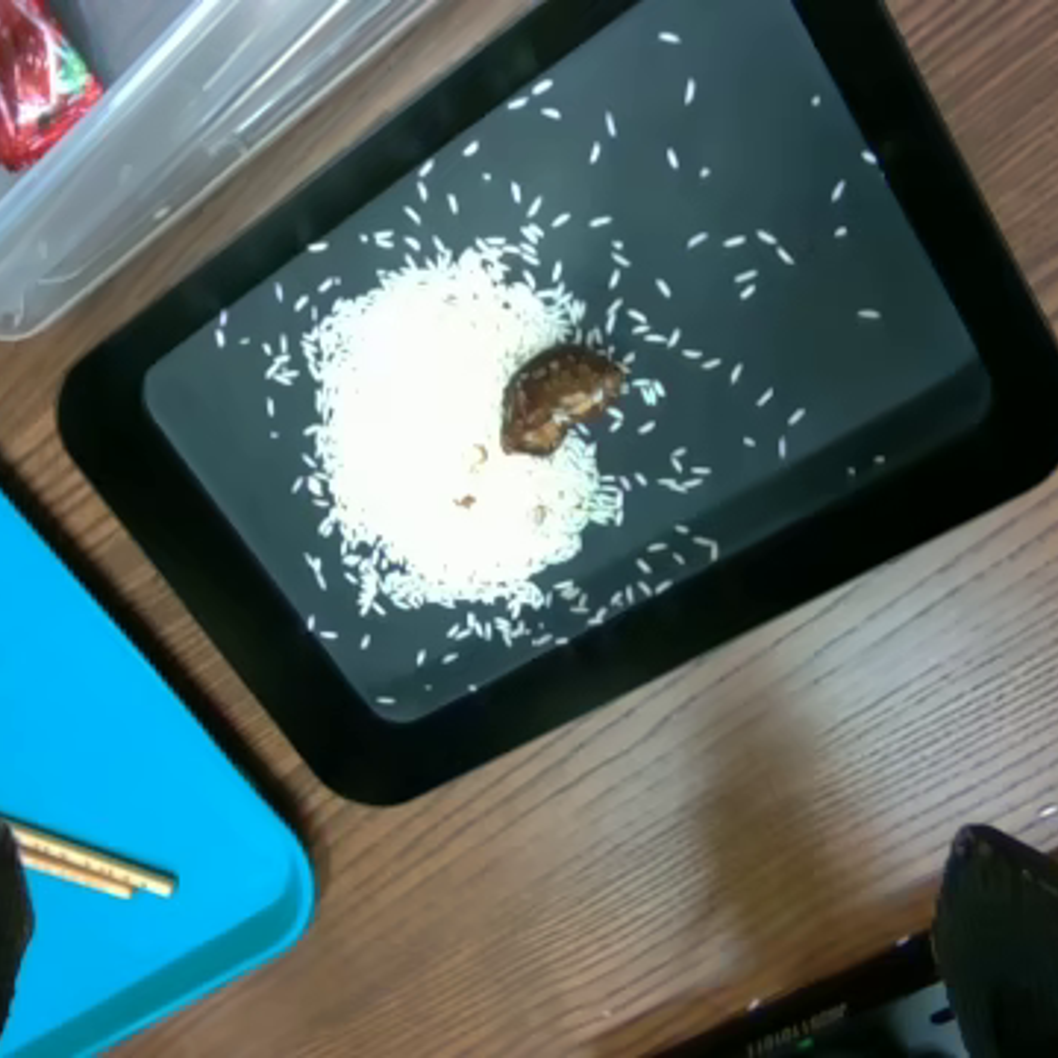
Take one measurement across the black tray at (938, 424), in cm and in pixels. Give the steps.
Actual size ≈ 28.1 cm
Edges: (159, 566), (957, 159)
Size in pixels = sqrt((957 - 159)^2 + (566 - 159)^2) = 896 px
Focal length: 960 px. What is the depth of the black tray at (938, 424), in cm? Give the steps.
Distance from the camera = focal length * actual size / size in pixels = 960 * 28.1 / 896 = 30.1 cm
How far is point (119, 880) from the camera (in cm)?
41.8
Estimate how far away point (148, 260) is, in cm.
32.6
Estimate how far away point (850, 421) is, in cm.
30.9
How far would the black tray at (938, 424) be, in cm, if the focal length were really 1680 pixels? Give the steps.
Distance from the camera = focal length * actual size / size in pixels = 1680 * 28.1 / 896 = 52.7 cm
